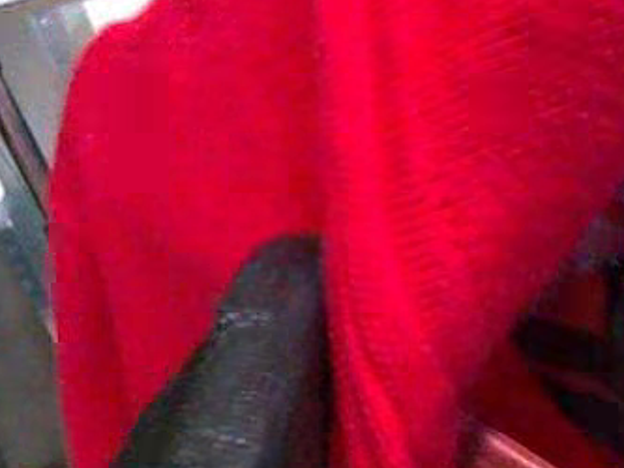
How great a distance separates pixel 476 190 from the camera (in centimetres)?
7.5

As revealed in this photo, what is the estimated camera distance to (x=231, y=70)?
0.388 feet

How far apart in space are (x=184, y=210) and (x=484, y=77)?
0.224 feet

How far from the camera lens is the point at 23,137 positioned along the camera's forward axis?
23.84 inches

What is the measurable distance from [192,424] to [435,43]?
1.73 inches

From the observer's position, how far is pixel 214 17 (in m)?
0.120

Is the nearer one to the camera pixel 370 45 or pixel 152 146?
pixel 370 45

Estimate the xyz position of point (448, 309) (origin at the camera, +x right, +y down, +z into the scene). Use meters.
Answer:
(0.014, 0.008, 0.076)

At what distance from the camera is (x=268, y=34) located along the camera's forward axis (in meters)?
0.111

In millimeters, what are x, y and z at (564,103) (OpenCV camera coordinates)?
(25, -13, 71)

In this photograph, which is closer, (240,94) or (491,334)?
(491,334)

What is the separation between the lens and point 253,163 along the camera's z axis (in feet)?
0.384

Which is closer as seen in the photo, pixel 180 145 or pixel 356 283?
pixel 356 283

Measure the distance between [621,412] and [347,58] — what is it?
2.03 inches

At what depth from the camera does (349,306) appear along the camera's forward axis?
0.256 feet

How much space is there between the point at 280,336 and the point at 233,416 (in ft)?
0.039

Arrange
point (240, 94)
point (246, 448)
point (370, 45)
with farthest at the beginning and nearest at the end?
point (240, 94) > point (370, 45) > point (246, 448)

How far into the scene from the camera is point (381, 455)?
7.6 centimetres

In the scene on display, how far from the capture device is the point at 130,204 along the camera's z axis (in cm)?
14.0

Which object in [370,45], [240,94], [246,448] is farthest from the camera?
[240,94]

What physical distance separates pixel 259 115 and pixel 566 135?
55mm

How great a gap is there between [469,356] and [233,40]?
0.207ft

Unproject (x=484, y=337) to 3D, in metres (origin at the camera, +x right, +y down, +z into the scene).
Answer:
(0.019, 0.011, 0.080)
